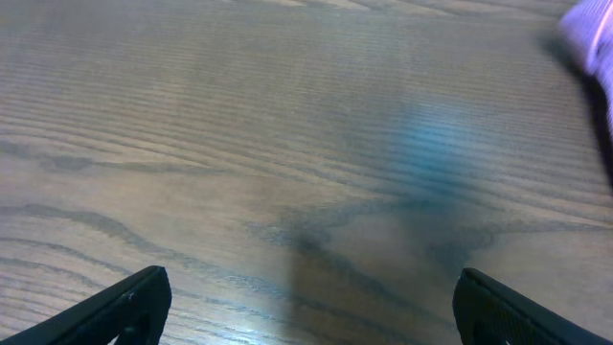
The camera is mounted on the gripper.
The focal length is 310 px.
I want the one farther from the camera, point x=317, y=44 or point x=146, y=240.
point x=317, y=44
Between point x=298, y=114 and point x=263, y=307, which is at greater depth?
point x=298, y=114
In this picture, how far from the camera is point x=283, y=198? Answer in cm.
21.2
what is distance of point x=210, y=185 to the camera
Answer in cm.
22.0
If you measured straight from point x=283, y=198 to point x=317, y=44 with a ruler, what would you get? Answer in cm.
14.3
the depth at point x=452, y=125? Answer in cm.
22.6
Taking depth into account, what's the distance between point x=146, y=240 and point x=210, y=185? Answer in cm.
5.5
